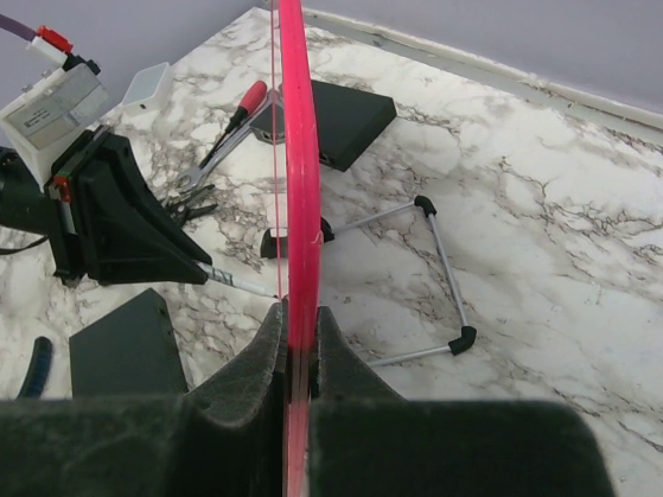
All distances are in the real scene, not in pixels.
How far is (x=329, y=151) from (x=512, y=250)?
22.3 centimetres

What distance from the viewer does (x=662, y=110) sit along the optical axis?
1.405 feet

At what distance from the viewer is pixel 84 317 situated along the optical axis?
51.8 centimetres

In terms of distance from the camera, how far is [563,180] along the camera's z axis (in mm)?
414

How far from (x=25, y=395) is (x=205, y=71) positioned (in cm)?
56.0

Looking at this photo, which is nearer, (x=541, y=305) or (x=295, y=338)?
(x=295, y=338)

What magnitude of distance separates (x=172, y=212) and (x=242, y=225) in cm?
10.7

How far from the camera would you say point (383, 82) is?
0.59 metres

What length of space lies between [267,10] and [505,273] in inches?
28.72

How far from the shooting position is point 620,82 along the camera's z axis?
44.9 cm

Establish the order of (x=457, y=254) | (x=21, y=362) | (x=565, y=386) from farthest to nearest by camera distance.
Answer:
(x=21, y=362)
(x=457, y=254)
(x=565, y=386)

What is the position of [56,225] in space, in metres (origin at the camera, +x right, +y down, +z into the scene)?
(-0.182, -0.015, 0.303)

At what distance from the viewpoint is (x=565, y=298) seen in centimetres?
35.0

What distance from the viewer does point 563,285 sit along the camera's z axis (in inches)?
14.02

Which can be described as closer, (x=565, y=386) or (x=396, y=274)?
(x=565, y=386)

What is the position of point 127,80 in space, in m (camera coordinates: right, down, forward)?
(-0.375, -0.309, 0.849)

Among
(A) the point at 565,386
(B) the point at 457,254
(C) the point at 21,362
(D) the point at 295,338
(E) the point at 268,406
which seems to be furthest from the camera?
(C) the point at 21,362

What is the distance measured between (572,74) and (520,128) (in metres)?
0.09

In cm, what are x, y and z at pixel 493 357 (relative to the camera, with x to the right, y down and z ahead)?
(12.0, 8.0, 34.1)

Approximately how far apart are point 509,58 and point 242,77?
0.40m

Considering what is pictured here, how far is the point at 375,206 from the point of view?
46.9cm

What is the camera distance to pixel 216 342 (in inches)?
17.12

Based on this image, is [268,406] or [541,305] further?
[541,305]
